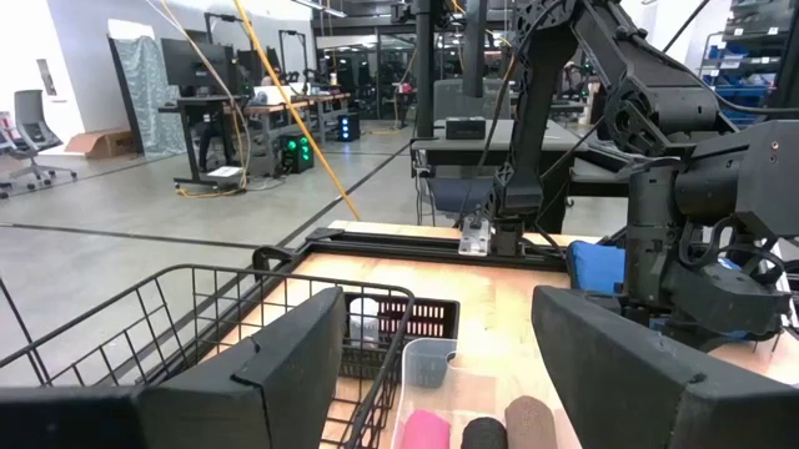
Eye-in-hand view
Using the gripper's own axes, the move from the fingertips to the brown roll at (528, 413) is 9.3 centimetres right, 20.1 centimetres down and 16.4 centimetres forward.
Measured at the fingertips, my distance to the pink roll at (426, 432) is 25.9 centimetres.
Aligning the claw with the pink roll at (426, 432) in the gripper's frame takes 0.8 centimetres right and 21.0 centimetres down.
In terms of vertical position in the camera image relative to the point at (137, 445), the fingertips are further up.
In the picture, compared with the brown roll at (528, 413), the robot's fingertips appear higher.
